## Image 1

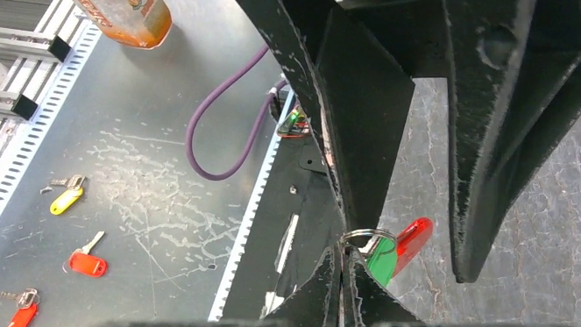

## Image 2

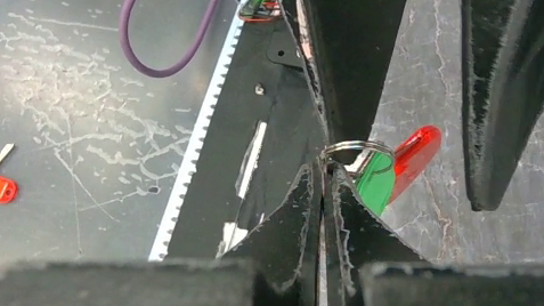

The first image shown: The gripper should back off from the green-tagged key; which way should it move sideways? Left
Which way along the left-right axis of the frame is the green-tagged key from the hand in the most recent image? Right
